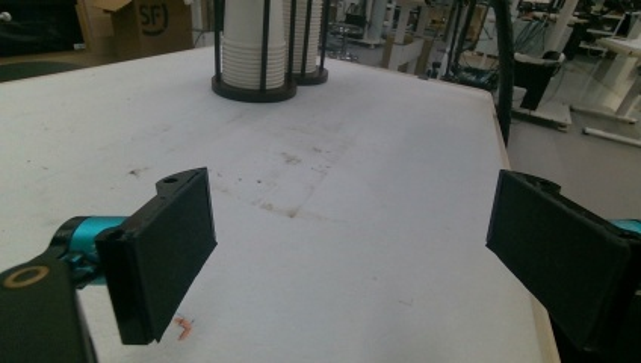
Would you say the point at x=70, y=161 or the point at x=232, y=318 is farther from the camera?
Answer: The point at x=70, y=161
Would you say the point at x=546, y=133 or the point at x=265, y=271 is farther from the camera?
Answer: The point at x=546, y=133
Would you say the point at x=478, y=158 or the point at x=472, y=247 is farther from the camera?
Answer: The point at x=478, y=158
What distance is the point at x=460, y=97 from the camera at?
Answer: 52.0 centimeters
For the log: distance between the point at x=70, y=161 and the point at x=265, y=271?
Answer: 17.6 centimeters
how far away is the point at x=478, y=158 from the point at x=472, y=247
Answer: 14.9 centimeters
